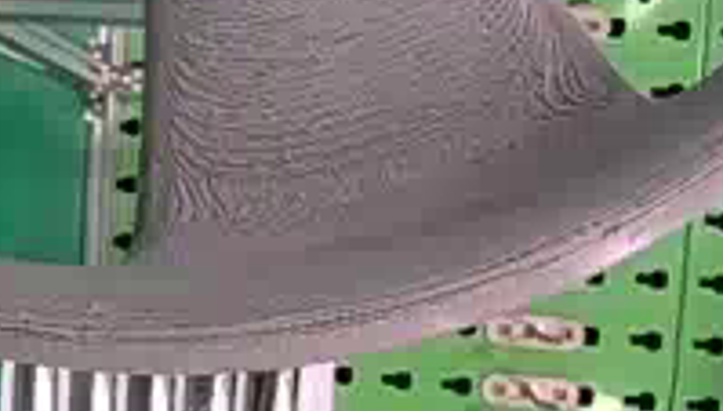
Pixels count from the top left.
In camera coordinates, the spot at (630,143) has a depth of 12.1 cm.
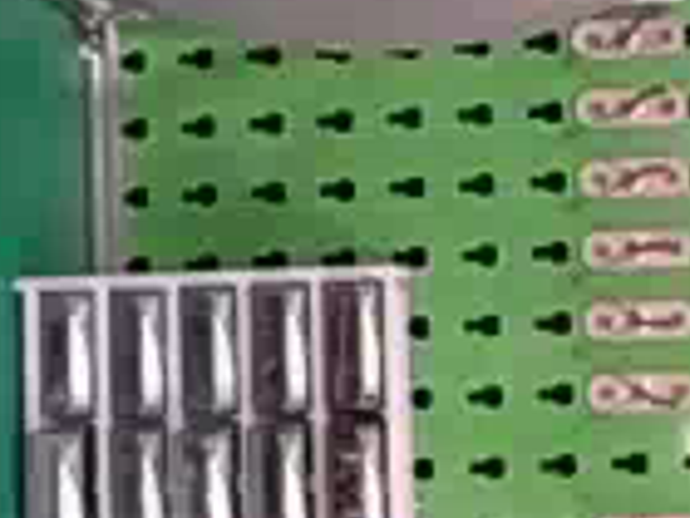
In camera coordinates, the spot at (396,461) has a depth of 59.5 cm.
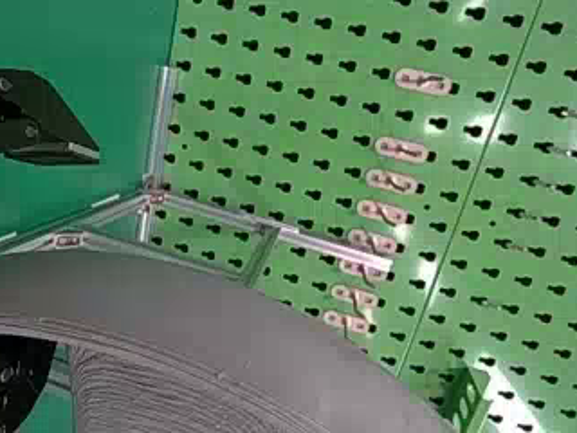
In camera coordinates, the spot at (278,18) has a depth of 57.4 cm.
